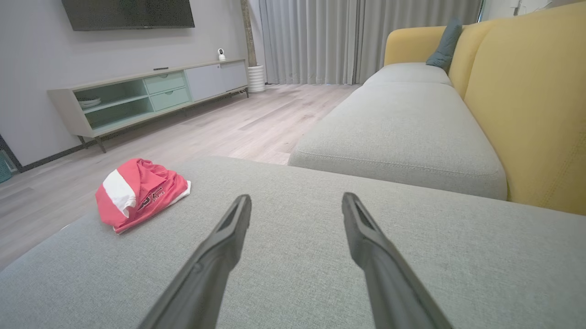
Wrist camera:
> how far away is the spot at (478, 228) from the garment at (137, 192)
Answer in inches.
20.6in
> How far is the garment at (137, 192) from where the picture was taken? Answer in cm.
38.1cm
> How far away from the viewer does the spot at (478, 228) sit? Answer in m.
0.294m
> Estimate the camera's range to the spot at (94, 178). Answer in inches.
54.6in
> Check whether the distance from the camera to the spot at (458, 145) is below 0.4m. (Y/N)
N
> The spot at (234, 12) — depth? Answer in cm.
310.3cm
